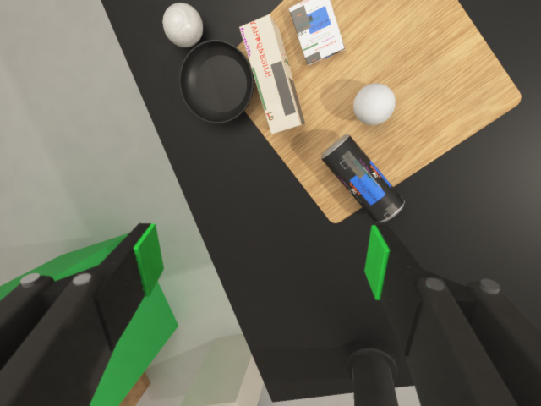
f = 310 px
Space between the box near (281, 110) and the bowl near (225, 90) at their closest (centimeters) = 0.9
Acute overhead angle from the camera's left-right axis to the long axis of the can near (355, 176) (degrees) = 48
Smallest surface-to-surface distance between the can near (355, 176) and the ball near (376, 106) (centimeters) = 2.4
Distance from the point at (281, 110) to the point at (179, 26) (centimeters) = 18.7
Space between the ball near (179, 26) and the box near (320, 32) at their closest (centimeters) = 12.7
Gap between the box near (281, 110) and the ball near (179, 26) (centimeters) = 7.2
